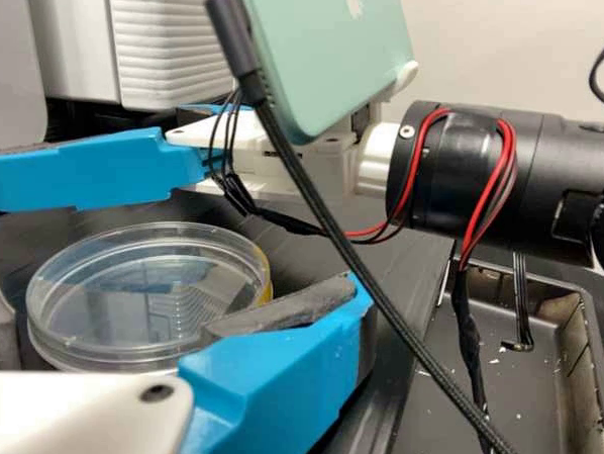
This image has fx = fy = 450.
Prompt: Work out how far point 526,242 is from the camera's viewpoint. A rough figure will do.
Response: Roughly 7 in from the viewpoint.

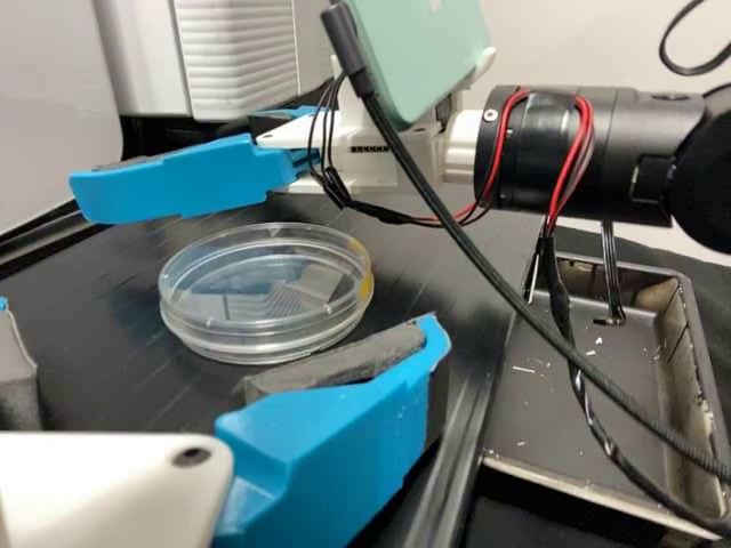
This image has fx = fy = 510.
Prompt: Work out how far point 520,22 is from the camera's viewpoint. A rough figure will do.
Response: Roughly 22 in from the viewpoint.

